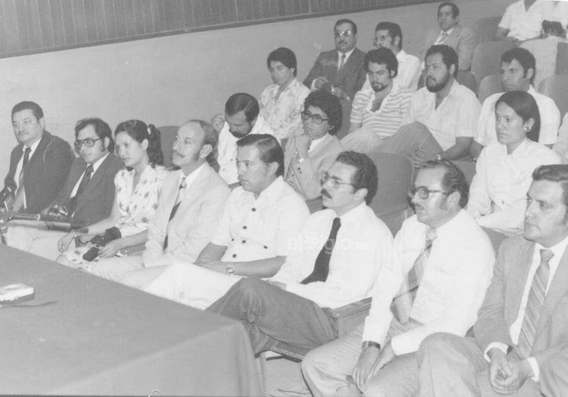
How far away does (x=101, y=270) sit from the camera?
12.9 ft

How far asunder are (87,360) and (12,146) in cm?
386

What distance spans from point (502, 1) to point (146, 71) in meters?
4.21

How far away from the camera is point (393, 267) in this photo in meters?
3.05

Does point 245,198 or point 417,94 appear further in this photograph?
point 417,94

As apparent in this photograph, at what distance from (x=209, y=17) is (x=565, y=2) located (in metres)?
2.92

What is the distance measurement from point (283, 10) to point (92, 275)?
447cm

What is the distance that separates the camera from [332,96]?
454 cm

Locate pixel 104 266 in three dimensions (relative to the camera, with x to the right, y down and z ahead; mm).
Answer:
(-891, 336, 3945)

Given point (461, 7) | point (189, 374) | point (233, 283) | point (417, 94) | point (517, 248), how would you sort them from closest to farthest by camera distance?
point (189, 374), point (517, 248), point (233, 283), point (417, 94), point (461, 7)

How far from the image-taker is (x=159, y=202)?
13.7ft

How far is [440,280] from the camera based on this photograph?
2891 mm

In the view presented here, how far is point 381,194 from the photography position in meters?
3.98

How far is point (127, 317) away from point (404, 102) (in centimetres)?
357

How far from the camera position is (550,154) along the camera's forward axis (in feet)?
12.0

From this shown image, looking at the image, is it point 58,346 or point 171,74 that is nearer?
point 58,346

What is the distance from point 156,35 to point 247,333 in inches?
163

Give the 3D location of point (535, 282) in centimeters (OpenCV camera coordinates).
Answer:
(84, 28, 267)

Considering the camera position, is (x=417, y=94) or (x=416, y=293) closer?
(x=416, y=293)

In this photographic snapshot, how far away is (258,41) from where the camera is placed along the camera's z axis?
6590 mm

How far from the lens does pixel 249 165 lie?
3.71 m

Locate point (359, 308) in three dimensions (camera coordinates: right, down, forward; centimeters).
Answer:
(28, 41, 296)

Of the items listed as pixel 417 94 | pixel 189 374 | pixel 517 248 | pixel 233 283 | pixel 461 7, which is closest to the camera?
pixel 189 374
